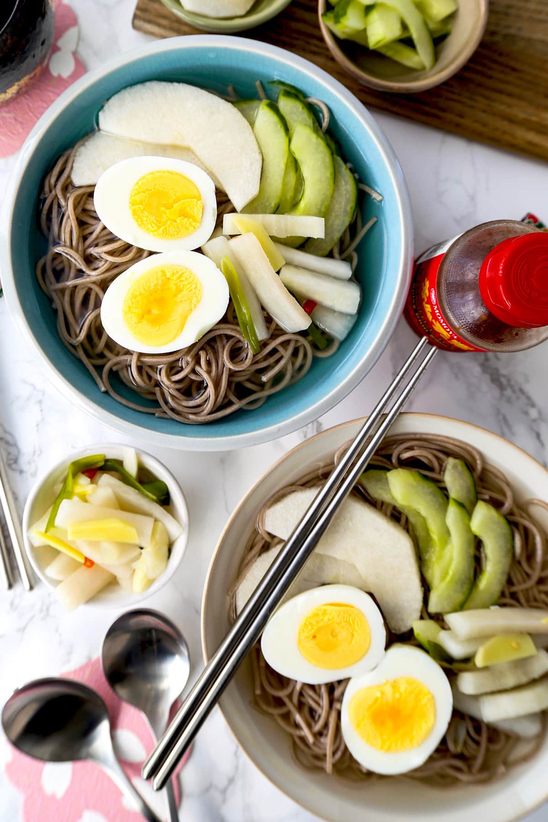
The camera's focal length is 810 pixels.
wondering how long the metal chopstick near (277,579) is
22.0cm

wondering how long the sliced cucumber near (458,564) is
4.8cm

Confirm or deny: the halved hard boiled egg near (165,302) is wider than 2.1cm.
yep

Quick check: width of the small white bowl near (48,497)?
7.6cm

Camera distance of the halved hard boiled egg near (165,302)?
34.6cm

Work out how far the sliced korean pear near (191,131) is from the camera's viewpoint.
35.0cm

